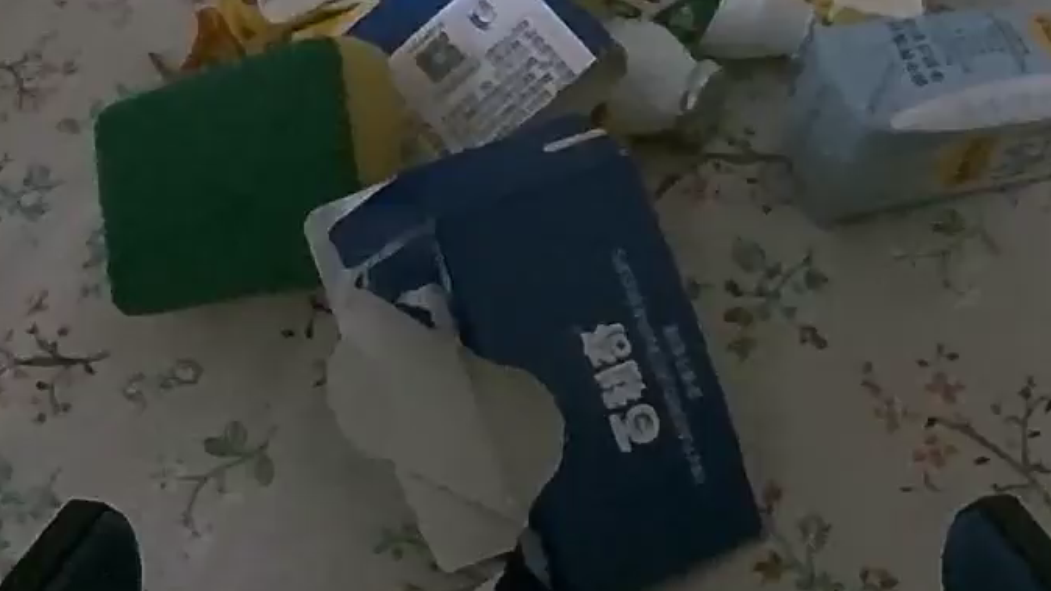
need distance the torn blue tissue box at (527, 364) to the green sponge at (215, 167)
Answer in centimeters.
9.1

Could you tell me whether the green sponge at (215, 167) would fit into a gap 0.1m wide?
yep

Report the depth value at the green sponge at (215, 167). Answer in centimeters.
22.0

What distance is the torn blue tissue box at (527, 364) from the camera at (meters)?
0.192

